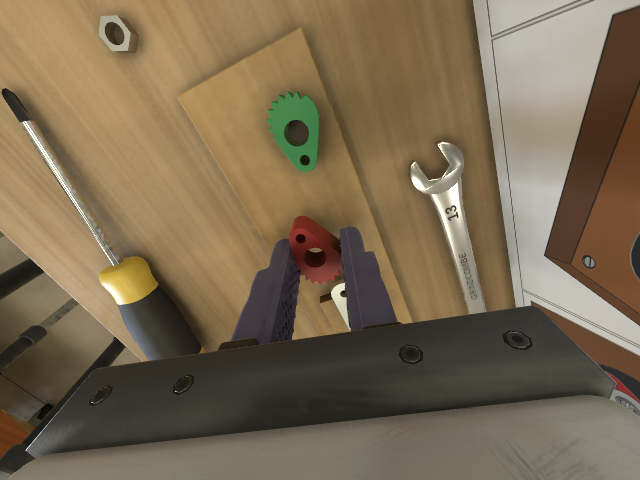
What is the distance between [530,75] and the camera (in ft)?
0.374

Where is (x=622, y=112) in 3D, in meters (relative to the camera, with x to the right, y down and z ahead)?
(0.105, -0.044, 0.094)

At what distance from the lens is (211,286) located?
19.9cm

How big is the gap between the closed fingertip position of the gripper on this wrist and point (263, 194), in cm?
4.6

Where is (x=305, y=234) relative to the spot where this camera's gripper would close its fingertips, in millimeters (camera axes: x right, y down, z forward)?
(-7, -7, -19)

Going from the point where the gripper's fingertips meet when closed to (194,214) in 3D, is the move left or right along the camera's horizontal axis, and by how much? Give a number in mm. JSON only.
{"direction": "left", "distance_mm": 80}

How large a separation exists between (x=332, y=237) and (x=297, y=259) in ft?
0.075

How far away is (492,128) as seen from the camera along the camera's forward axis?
0.142 meters

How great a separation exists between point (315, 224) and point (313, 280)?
0.099ft

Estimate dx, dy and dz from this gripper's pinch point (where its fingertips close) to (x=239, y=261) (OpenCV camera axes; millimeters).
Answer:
(-56, 10, 36)

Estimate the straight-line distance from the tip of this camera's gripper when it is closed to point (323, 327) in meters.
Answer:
0.084

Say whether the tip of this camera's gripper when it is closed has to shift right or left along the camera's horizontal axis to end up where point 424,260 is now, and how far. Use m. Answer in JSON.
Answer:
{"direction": "right", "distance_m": 0.072}

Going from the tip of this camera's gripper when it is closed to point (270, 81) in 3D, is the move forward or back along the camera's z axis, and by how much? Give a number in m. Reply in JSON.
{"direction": "back", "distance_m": 0.020}

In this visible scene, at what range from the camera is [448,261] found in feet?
0.614

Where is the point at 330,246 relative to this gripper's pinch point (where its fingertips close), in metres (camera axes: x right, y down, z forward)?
(0.006, -0.001, -0.016)

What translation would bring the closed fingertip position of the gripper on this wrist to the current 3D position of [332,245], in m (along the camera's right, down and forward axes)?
(0.007, -0.002, -0.014)

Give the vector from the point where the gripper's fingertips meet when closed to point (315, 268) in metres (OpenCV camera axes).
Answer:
(-0.002, 0.010, -0.010)

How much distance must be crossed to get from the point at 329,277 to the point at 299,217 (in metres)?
0.036

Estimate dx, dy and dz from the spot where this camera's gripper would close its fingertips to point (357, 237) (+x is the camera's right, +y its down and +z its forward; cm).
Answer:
(1.9, -0.6, -2.0)

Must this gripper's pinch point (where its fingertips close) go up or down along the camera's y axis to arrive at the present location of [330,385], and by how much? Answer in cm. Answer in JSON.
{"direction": "down", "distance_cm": 2.4}
